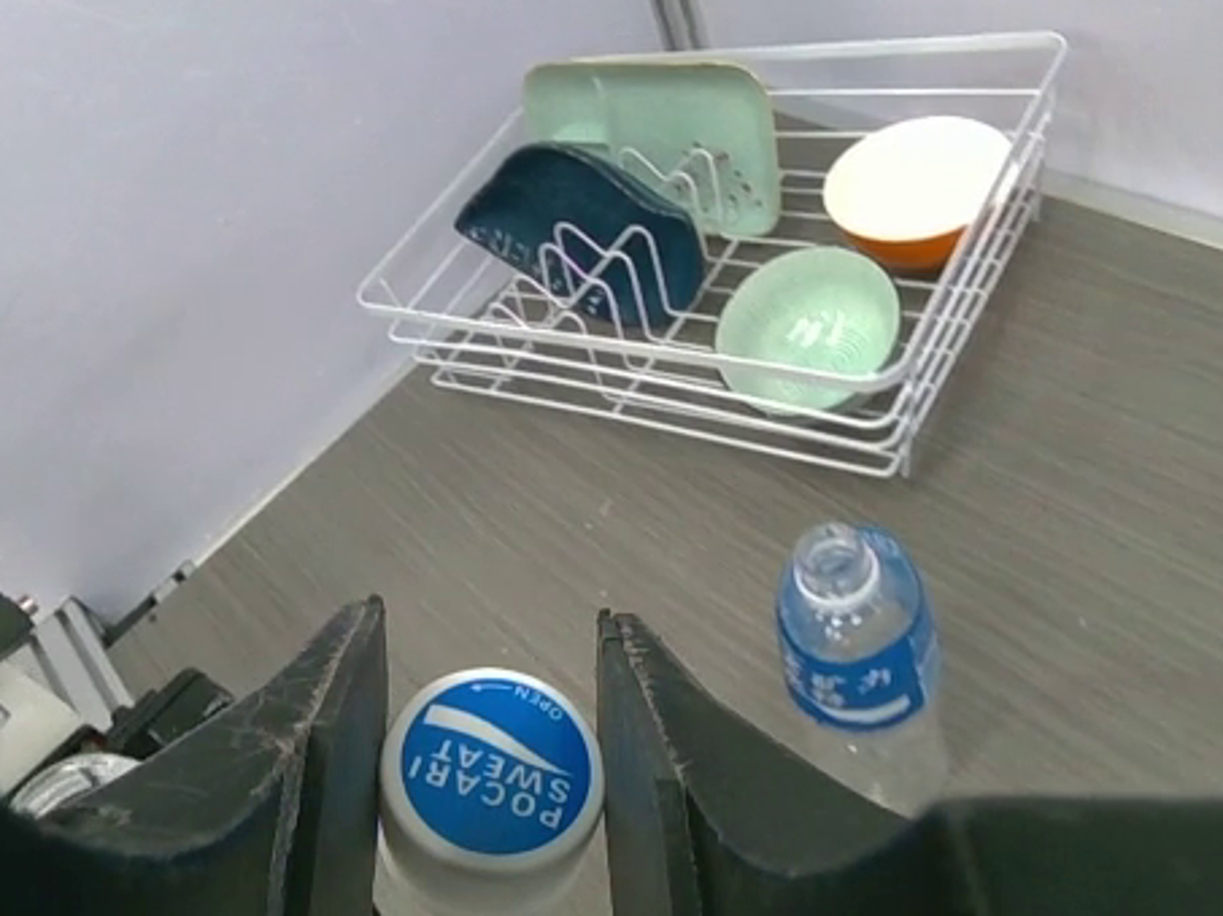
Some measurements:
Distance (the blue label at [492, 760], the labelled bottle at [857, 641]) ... 30.6 centimetres
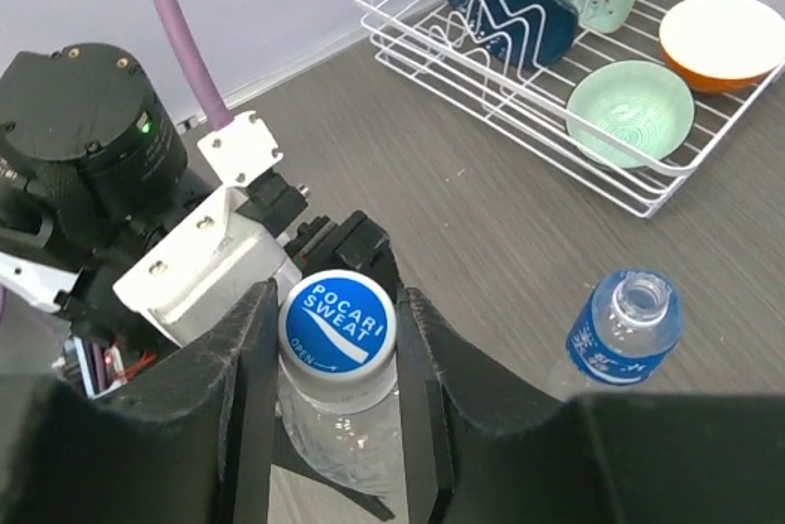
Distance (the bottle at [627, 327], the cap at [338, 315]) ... 28.6 centimetres
